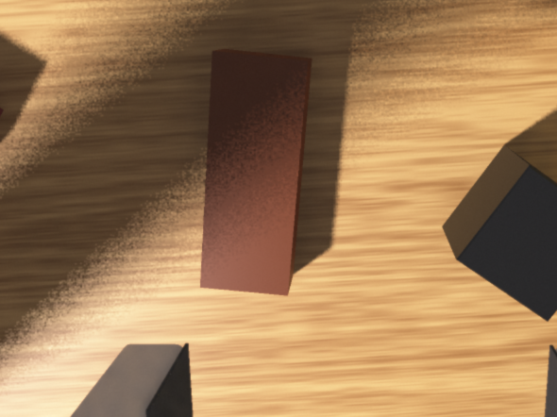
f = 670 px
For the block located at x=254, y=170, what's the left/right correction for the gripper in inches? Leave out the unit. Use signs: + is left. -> +1.6
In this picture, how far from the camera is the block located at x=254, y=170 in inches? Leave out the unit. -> 9.2
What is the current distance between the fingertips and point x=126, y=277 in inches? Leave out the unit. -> 6.6
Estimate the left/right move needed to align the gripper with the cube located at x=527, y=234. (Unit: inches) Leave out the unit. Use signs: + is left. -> -2.1
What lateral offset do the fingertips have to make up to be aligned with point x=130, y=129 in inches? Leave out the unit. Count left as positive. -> +3.5
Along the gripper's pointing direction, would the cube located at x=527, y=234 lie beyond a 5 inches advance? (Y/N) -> N
